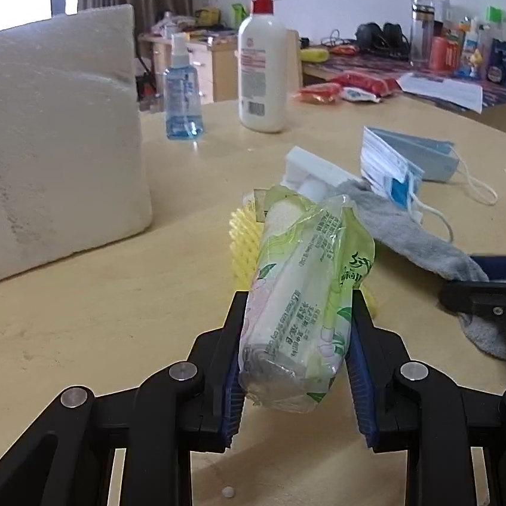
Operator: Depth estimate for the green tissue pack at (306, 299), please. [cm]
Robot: ~9.9 cm
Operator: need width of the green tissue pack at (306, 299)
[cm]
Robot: ~3.0 cm
